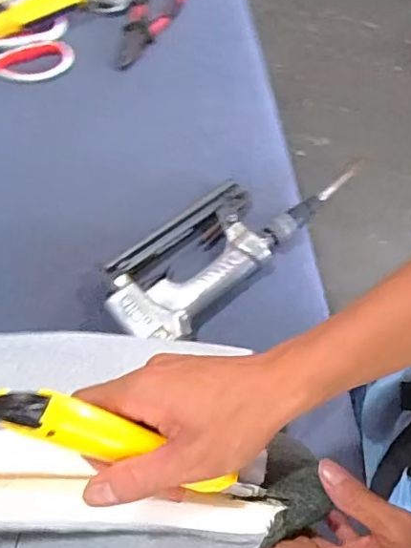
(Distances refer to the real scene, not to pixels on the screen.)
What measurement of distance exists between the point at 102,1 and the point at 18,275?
363 mm

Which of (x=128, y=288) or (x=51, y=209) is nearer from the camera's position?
(x=128, y=288)

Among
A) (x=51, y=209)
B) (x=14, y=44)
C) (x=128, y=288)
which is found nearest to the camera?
(x=128, y=288)

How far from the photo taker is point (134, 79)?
672mm

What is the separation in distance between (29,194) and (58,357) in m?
0.277

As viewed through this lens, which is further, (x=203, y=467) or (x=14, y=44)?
(x=14, y=44)

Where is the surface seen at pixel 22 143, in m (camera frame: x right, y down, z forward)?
(-0.203, -0.146, 0.652)

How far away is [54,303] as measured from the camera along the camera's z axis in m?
0.608

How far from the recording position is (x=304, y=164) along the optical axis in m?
1.487

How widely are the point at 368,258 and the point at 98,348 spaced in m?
1.074

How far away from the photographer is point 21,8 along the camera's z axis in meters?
0.692

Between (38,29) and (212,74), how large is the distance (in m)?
0.217

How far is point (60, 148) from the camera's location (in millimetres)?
647

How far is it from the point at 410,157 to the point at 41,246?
1.226 m

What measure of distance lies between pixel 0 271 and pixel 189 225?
21.1 cm

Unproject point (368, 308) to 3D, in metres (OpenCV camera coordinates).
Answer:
(0.096, 0.021, 0.305)

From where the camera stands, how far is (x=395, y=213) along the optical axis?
1375 millimetres

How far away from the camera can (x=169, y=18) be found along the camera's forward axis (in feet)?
2.275

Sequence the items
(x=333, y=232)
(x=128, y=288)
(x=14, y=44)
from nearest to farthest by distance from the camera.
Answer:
(x=128, y=288)
(x=14, y=44)
(x=333, y=232)

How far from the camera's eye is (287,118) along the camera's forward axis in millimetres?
1494

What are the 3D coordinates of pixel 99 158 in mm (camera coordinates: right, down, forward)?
(-116, -130, 641)

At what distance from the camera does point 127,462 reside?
11.26 inches
